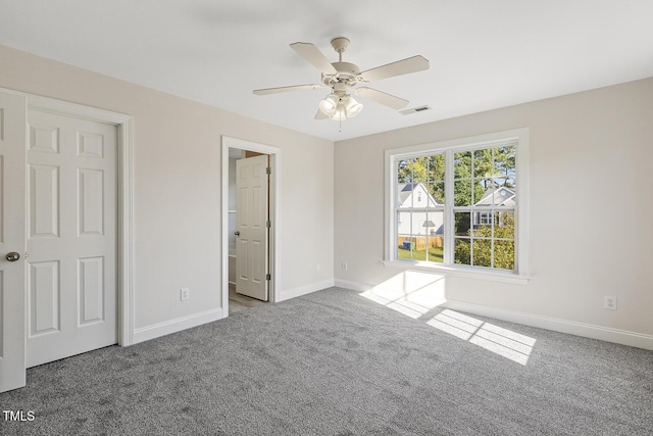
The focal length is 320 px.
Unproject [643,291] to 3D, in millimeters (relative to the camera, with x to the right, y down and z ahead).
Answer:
(2889, 670, 2873)

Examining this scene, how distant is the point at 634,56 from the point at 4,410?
16.6ft

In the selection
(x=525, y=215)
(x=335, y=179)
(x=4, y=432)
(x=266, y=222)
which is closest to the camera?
(x=4, y=432)

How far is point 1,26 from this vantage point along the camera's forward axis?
207cm

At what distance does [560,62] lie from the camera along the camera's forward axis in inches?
101

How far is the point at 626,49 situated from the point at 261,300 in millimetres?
4510

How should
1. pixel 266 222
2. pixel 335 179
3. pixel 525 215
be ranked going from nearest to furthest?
pixel 525 215, pixel 266 222, pixel 335 179

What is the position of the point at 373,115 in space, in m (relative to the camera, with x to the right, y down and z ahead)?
(0.59, -1.26, 3.90)

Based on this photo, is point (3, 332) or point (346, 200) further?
point (346, 200)

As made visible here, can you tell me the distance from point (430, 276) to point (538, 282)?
1.22m

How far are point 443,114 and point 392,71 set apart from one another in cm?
220

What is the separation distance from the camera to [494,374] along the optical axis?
94.7 inches

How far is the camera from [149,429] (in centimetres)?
179

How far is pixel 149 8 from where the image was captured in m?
1.90

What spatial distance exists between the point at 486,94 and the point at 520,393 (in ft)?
8.88

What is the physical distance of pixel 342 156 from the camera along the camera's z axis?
5180mm

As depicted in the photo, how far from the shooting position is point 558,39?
2225 mm

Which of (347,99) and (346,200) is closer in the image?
(347,99)

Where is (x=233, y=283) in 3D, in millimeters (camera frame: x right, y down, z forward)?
(-1567, 1096, 5289)

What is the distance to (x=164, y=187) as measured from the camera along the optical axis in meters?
3.18

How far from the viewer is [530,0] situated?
1838mm

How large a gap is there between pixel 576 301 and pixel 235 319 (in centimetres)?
363

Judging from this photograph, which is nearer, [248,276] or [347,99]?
[347,99]
